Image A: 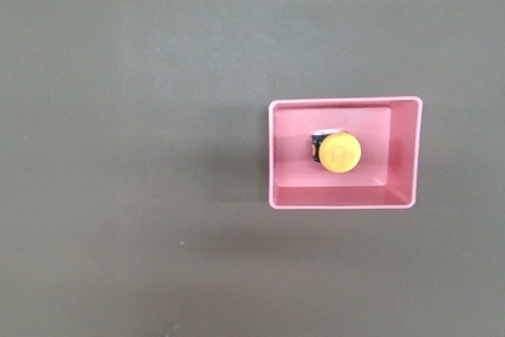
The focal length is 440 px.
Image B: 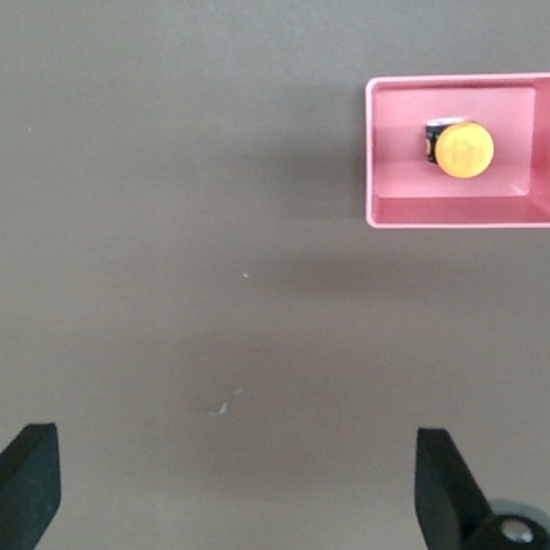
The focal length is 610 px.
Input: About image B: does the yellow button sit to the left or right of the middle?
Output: Right.
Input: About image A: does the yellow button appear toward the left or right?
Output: Right.
